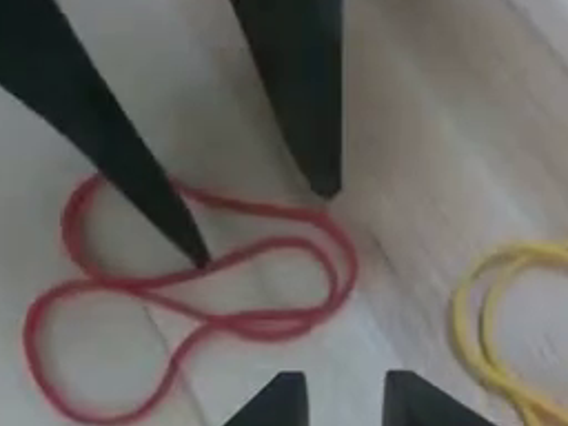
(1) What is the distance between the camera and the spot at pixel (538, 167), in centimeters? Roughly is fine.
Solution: 18 centimeters.
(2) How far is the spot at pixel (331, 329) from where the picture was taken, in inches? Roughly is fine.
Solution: 6 inches.
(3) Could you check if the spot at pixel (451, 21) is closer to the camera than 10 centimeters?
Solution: No.
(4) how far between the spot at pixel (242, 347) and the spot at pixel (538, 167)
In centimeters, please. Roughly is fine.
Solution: 8 centimeters.
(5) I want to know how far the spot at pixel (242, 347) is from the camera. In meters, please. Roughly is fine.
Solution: 0.16 meters.
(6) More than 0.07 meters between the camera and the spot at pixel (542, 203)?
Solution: Yes.
